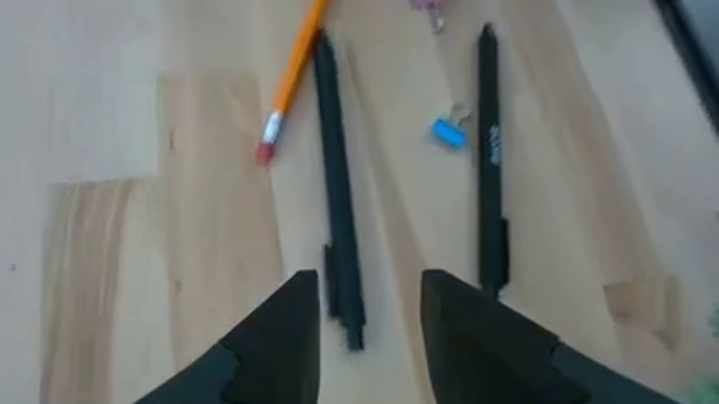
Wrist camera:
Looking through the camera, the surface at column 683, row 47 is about 0.321 m away.
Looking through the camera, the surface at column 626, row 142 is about 0.285 m away.
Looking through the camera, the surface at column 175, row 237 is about 0.210 m away.
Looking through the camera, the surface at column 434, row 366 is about 0.097 m away.
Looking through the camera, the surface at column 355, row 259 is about 0.219 m away.
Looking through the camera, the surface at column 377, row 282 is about 0.224 m away.
